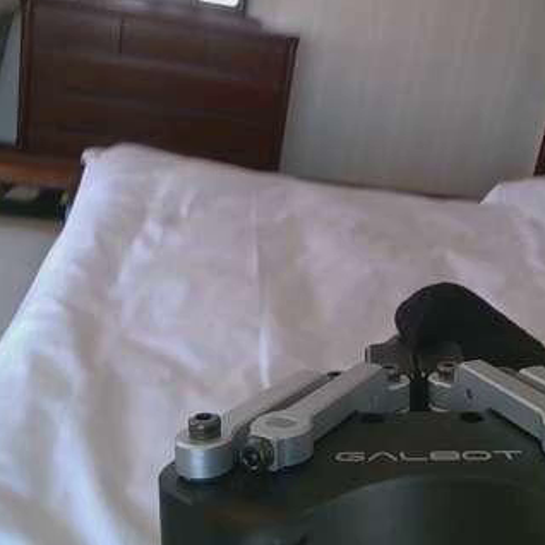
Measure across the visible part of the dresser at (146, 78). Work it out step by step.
Real size: about 112.1 cm
Edges: (22, 71), (289, 88)
Apparent size = sqrt((289 - 22)^2 + (88 - 71)^2) = 268 px
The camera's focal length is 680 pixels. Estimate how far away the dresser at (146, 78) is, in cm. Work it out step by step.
Distance = focal length * real size / apparent size = 680 * 112.1 / 268 = 284.4 cm
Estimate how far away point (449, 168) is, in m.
3.87
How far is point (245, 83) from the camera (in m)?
3.03
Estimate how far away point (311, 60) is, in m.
3.53
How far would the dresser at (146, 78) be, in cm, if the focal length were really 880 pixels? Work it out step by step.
Distance = focal length * real size / apparent size = 880 * 112.1 / 268 = 368.1 cm
